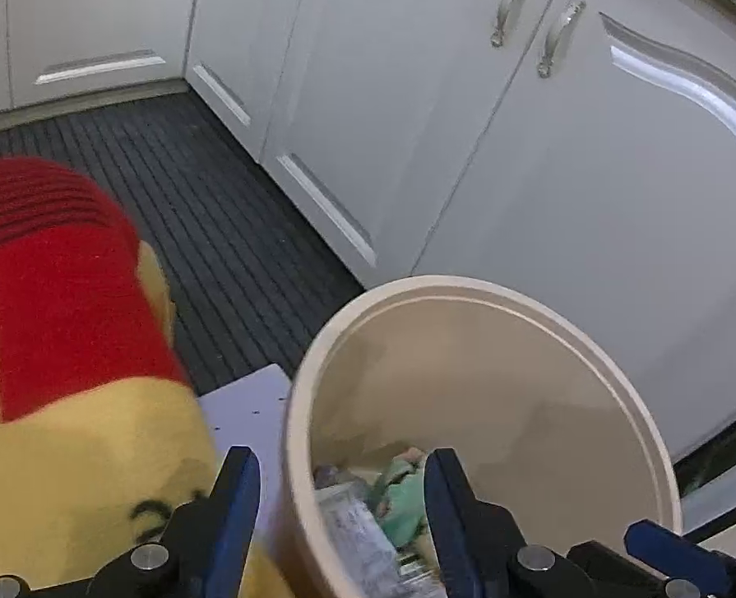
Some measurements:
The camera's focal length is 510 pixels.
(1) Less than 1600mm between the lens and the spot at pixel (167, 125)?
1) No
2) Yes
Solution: 2
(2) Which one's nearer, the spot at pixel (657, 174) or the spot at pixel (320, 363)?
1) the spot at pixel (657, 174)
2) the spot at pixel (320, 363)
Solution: 2
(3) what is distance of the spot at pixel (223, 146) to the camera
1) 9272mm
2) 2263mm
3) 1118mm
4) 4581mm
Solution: 3
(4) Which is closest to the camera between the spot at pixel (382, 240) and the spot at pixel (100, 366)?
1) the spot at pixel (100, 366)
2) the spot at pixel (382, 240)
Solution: 1
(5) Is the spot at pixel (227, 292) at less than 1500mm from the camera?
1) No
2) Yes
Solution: 2
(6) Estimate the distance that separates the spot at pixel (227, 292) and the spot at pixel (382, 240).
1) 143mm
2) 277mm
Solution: 2
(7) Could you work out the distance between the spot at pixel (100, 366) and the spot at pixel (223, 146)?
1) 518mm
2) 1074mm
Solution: 2
